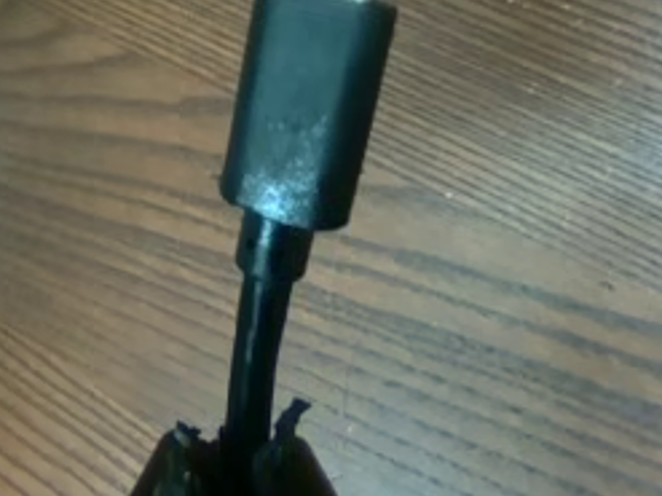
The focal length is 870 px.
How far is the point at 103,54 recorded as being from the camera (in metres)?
0.323

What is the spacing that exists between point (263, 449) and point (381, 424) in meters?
0.208

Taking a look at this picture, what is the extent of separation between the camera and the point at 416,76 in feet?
0.931

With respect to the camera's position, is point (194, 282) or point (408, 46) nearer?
point (408, 46)

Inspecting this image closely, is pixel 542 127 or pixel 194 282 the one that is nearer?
pixel 542 127

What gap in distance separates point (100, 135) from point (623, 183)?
185 mm

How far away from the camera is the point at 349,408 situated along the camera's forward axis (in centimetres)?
29.5

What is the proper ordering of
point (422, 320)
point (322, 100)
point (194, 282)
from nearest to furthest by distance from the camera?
point (322, 100) < point (422, 320) < point (194, 282)

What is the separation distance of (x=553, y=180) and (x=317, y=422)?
0.362ft

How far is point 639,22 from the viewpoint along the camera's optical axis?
0.261 meters

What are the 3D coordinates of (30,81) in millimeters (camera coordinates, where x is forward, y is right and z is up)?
(334, -120, 66)

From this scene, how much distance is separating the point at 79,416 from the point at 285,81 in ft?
0.900

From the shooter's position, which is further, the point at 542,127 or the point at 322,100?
the point at 542,127

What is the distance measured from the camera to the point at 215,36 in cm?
30.7

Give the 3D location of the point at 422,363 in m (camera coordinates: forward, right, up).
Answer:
(0.286, 0.028, -0.036)

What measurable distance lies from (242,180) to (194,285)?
0.228 meters

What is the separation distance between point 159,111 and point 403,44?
9.4 centimetres

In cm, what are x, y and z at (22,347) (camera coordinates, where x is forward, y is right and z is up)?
(33.8, -12.1, -3.9)

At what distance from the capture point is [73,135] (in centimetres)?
32.8

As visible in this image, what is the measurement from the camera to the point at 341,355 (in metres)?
0.295

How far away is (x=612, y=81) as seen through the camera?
10.41 inches

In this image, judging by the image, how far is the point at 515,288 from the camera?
0.906 feet

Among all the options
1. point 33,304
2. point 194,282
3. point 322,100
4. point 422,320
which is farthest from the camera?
point 33,304
